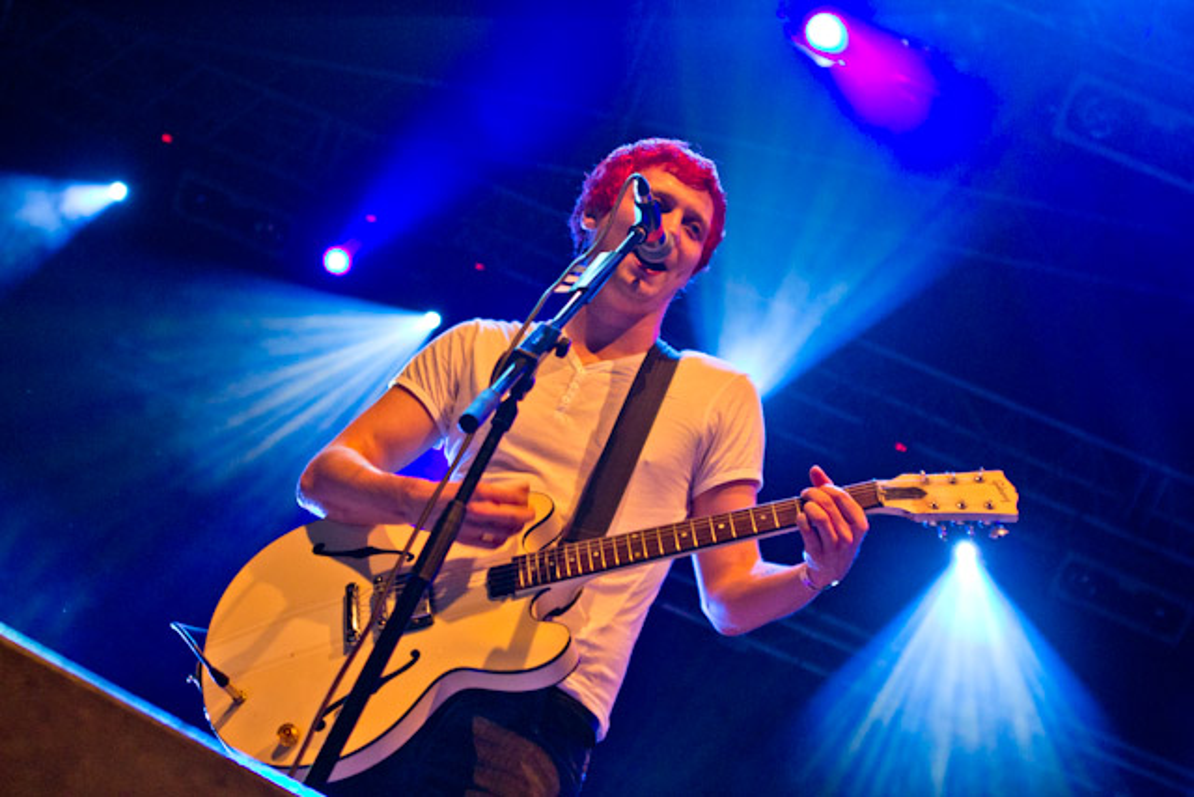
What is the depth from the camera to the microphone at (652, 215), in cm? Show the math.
Edge pixels: (646, 178), (647, 267)
Actual size parallel to the image plane ≈ 26.0 cm
Size in pixels = sqrt((647 - 646)^2 + (267 - 178)^2) = 89 px
Focal length ≈ 900 px
Distance = focal length * actual size / size in pixels = 900 * 26.0 / 89 = 262.9 cm
